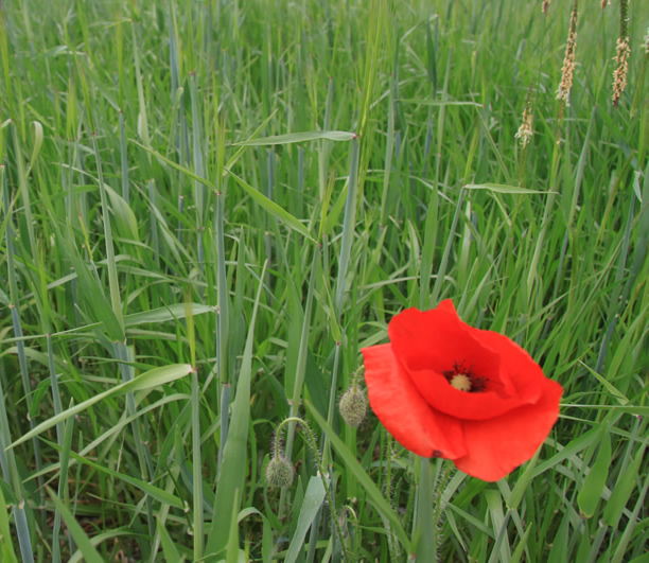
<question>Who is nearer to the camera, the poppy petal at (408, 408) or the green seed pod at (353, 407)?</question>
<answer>The poppy petal</answer>
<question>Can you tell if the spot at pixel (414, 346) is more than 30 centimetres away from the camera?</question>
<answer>Yes</answer>
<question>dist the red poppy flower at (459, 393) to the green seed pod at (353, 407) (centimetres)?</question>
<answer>10.5 centimetres</answer>
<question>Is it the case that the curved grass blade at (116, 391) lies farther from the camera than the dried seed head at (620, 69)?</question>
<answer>No</answer>
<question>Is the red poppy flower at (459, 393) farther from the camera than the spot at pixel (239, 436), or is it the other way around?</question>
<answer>The spot at pixel (239, 436)</answer>
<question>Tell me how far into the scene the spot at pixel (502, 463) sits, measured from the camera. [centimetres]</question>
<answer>33.2 centimetres</answer>
